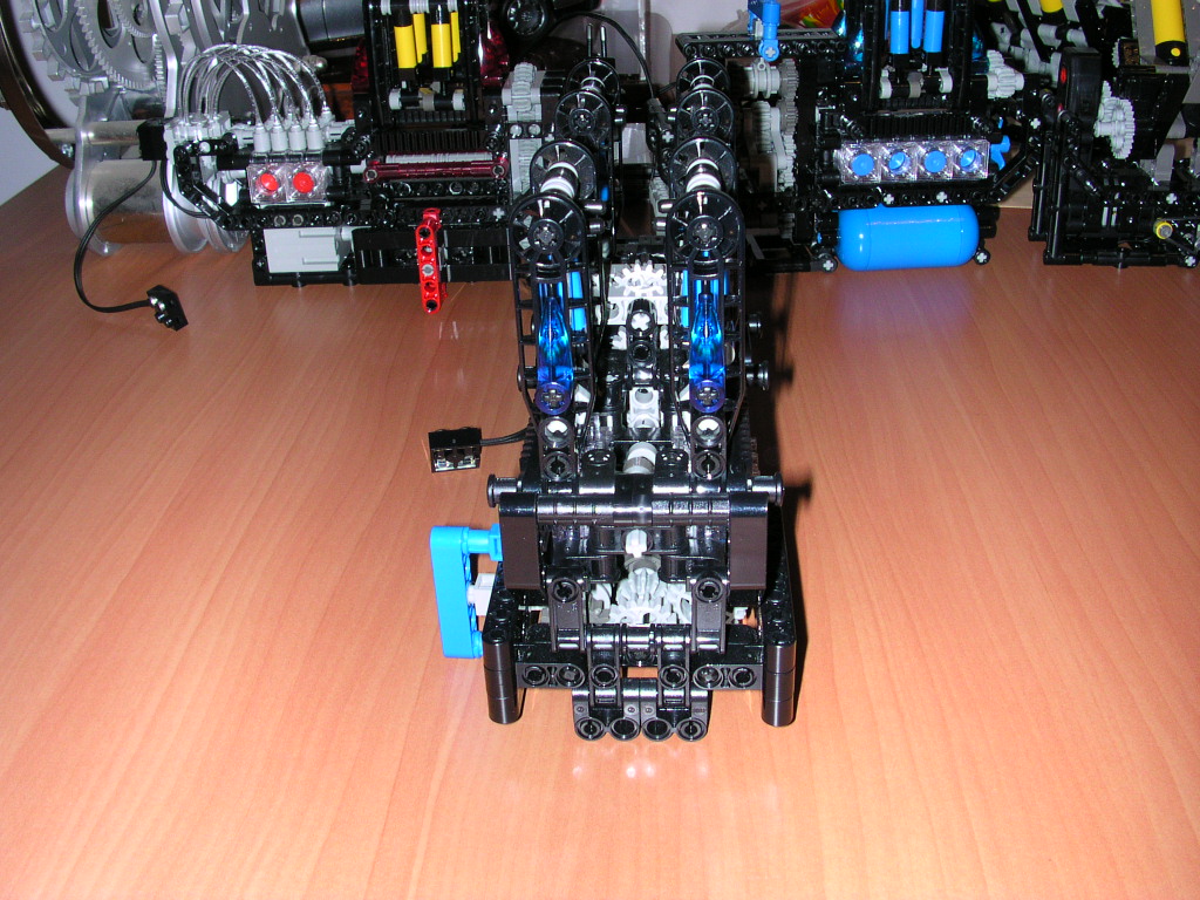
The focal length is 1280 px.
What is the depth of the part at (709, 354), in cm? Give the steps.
Endpoints: (710, 280), (710, 413)
Actual size ~ 2.8 cm
Size in pixels = 413 - 280 = 133 px
Depth = focal length * actual size / size in pixels = 1280 * 2.8 / 133 = 26.9 cm
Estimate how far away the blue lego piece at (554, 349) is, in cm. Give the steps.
Endpoints: (555, 288), (551, 415)
Actual size ~ 2.7 cm
Size in pixels = sqrt((555 - 551)**2 + (415 - 288)**2) = 127 px
Depth = focal length * actual size / size in pixels = 1280 * 2.7 / 127 = 27.2 cm
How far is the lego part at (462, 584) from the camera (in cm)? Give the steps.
Endpoints: (465, 526), (469, 659)
Actual size ~ 3.3 cm
Size in pixels = sqrt((469 - 465)**2 + (659 - 526)**2) = 133 px
Depth = focal length * actual size / size in pixels = 1280 * 3.3 / 133 = 31.8 cm
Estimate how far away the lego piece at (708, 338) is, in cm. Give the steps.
Endpoints: (707, 278), (706, 413)
Actual size ~ 2.8 cm
Size in pixels = sqrt((707 - 706)**2 + (413 - 278)**2) = 135 px
Depth = focal length * actual size / size in pixels = 1280 * 2.8 / 135 = 26.5 cm
